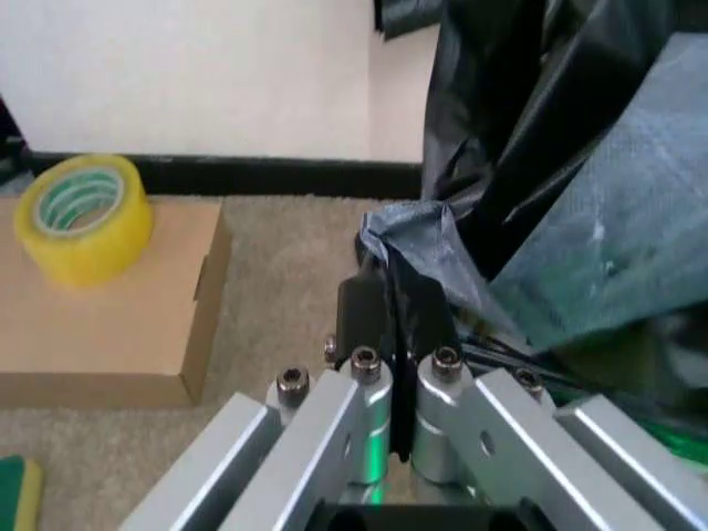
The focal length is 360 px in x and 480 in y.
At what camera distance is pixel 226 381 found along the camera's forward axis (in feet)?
1.320

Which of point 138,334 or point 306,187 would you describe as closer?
point 138,334

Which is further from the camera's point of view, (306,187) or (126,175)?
(306,187)

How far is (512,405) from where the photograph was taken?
0.230 ft

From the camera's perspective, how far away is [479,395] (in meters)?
0.074

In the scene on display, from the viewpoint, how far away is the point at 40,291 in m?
0.389

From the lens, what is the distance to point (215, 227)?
0.447m

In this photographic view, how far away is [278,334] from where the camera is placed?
43.8cm

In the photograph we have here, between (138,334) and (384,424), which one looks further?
(138,334)

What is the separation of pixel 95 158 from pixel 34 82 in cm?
13.3

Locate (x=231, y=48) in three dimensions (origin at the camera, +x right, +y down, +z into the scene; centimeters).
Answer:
(-14.9, -20.7, 44.3)

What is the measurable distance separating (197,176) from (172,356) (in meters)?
0.260

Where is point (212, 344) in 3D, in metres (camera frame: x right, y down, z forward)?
(-0.165, 0.067, 0.426)

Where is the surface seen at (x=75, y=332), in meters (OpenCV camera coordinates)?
(-0.284, 0.048, 0.367)

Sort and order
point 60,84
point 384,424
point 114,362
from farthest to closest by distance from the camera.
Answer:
1. point 60,84
2. point 114,362
3. point 384,424

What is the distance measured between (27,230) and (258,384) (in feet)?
0.897

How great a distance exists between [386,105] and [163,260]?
322 millimetres

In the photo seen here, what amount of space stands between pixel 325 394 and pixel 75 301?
426 millimetres

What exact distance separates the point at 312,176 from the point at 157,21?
24.2cm

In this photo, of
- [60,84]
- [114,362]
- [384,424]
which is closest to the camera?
[384,424]

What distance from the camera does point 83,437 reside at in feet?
1.189

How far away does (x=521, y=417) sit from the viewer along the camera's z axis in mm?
68

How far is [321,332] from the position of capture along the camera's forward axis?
0.442m
